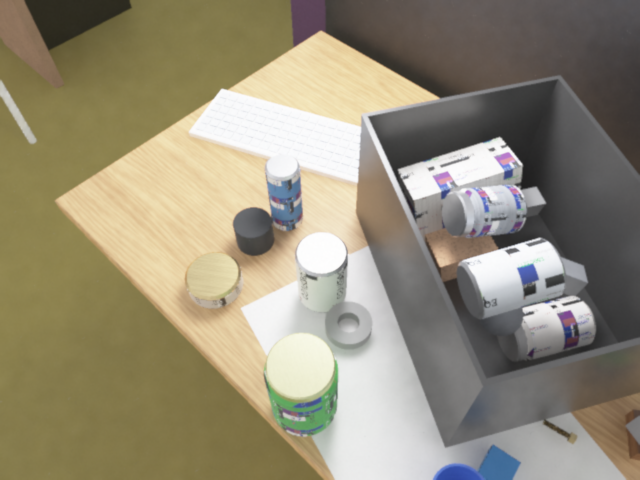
In camera coordinates, the jar seen at column 302, row 383 has a depth of 634 mm.
The width across the jar seen at column 302, row 383 works out to 83 mm.
A grasp on the can seen at column 321, row 271 requires a jaw opening of about 69 mm.
Straight-line distance, the jar seen at column 302, row 383 to the can seen at column 321, row 271: 170 mm.
In this image, the depth of the can seen at column 321, row 271 is roughly 752 mm.
